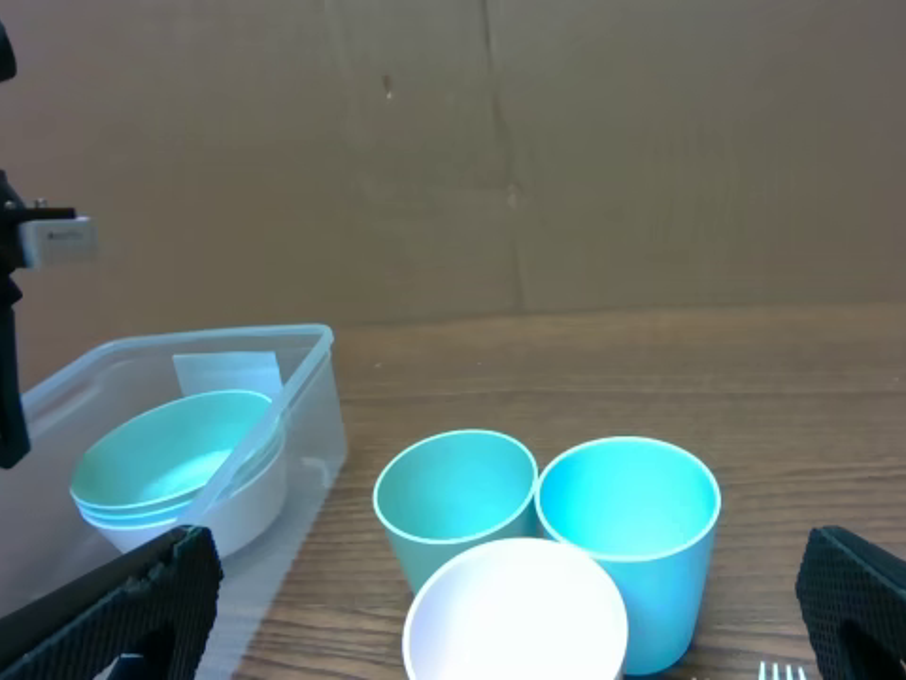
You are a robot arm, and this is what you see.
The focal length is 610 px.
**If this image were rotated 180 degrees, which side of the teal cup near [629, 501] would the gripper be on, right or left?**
Right.

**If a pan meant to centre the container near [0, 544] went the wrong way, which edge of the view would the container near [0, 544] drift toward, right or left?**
Left.

